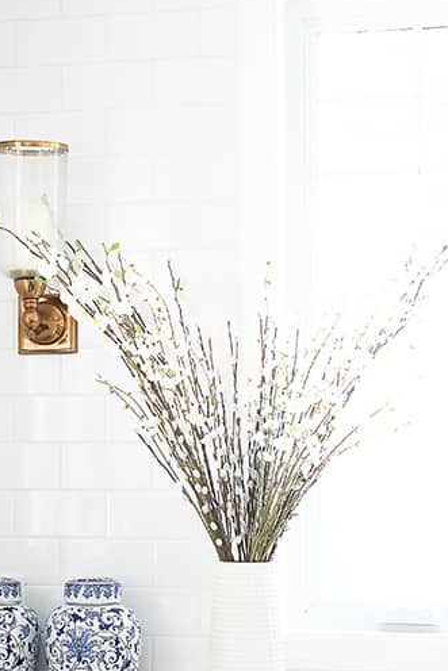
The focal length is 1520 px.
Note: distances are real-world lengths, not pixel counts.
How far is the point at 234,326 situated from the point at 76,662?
78 cm

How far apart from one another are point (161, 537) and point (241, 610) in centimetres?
33

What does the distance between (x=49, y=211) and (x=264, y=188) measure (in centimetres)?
46

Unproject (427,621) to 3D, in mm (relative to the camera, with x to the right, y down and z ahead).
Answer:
(432, 610, 3238)

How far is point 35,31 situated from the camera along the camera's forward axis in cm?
341

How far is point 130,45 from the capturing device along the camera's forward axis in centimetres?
336

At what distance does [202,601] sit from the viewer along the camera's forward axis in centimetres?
324

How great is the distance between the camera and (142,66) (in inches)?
132

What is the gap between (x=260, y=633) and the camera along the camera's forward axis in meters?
3.00

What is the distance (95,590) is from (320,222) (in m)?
0.95

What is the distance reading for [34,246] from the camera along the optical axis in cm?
316

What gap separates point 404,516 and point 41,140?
3.77ft

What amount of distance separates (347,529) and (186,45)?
3.66 ft

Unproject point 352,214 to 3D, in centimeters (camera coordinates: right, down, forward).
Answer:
(28, -27, 337)

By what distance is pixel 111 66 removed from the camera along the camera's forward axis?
3.36 m

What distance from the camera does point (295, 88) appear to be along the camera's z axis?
3382 mm

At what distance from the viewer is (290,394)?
9.95 ft

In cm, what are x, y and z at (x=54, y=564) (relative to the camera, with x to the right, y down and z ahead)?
(-37, 50, 331)
